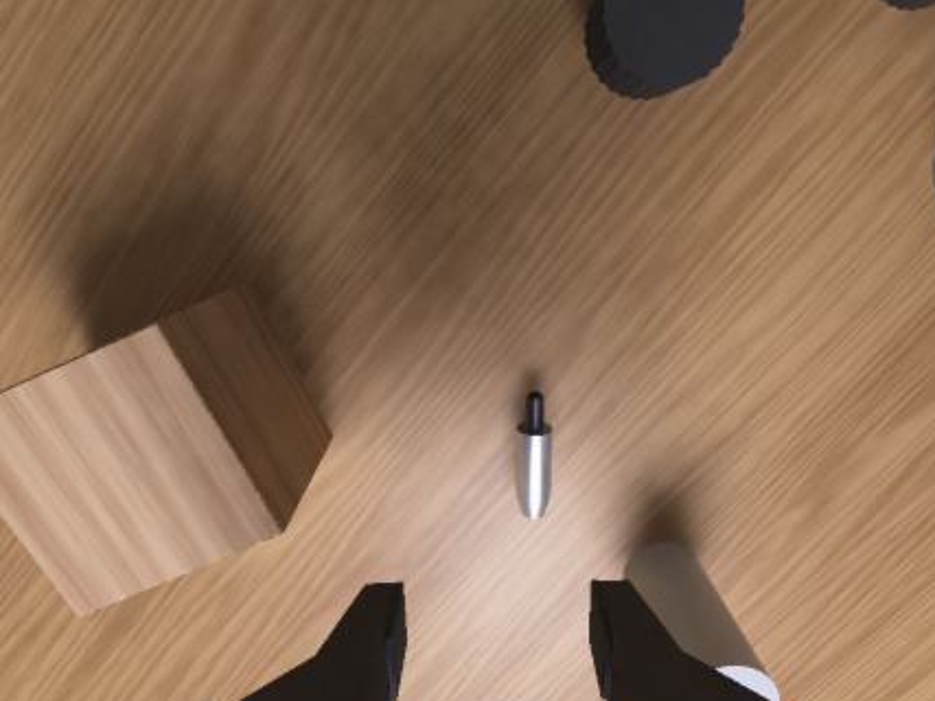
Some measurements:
Should you shift left or right to be lined up with the point at (x=767, y=75)?
Right
does the tool need to go right to center on the cap at (x=664, y=14)
Yes
How far forward must the end effector still travel before its fingertips draw level with the cap at (x=664, y=14)?
Approx. 33 millimeters
